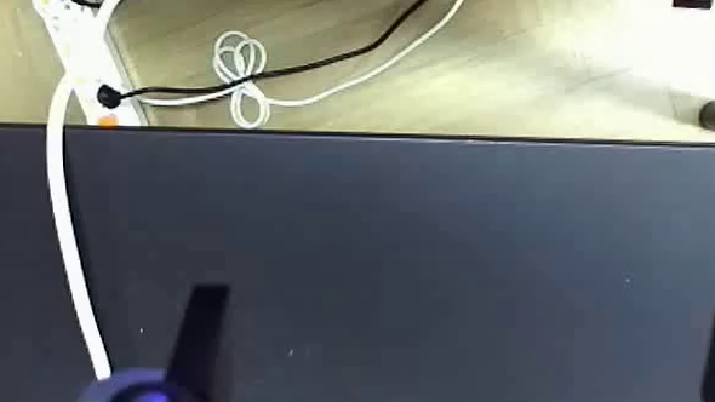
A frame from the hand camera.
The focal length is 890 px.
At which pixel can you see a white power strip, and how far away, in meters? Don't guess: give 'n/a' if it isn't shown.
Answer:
(85, 40), 1.33 m
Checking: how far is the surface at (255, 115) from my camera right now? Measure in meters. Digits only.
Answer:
1.33
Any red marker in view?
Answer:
Nope.
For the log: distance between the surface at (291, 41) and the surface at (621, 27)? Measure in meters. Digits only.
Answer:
0.46
